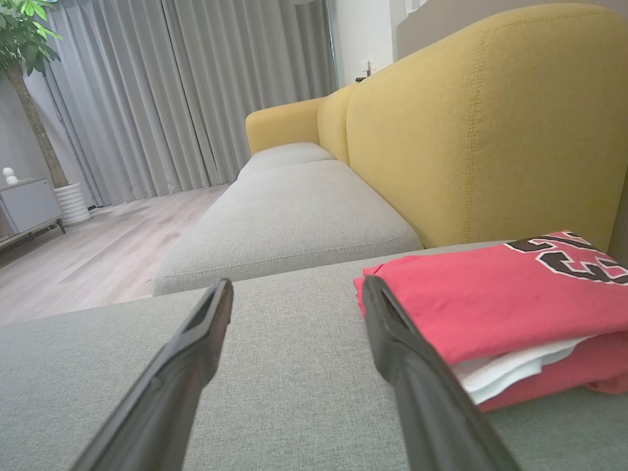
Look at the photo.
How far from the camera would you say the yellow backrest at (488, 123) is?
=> 0.533 m.
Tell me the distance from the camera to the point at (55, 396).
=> 0.257 m.
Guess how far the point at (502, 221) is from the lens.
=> 0.581 m.
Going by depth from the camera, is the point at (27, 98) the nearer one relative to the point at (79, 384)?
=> No.
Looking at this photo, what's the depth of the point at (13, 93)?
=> 2.729 m.
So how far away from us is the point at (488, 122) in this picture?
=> 0.532 m.
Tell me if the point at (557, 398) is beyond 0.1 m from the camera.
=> Yes.
